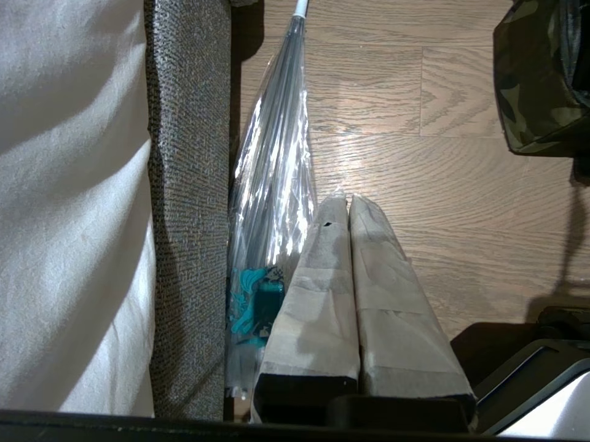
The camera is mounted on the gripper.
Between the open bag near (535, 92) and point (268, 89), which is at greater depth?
Point (268, 89).
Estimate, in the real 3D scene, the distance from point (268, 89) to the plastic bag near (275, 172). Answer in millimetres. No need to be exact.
126 mm.
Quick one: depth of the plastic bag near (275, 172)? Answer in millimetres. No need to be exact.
559 mm.
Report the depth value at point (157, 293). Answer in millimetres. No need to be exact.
281 mm.
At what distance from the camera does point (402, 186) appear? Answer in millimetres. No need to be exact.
589 mm.
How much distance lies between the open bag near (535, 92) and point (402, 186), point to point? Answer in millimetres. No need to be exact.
204 mm.
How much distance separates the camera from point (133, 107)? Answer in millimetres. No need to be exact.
246 mm.
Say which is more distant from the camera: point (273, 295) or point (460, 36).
Point (460, 36).
